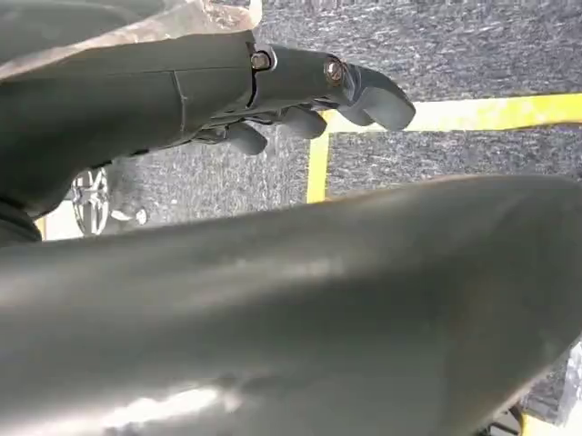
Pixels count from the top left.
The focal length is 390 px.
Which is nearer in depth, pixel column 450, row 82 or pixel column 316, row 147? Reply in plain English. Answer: It's pixel column 450, row 82.
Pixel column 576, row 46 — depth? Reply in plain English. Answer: About 44.4 cm from the camera.
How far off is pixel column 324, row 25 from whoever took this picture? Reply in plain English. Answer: 68.5 cm or so.
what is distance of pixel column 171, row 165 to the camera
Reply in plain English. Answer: Looks like 106.0 cm.
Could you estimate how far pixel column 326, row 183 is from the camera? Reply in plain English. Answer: 70.6 cm.
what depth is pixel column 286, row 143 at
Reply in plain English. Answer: The camera is 76.9 cm from pixel column 286, row 143.
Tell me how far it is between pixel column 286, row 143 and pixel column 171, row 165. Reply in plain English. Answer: 42.8 cm
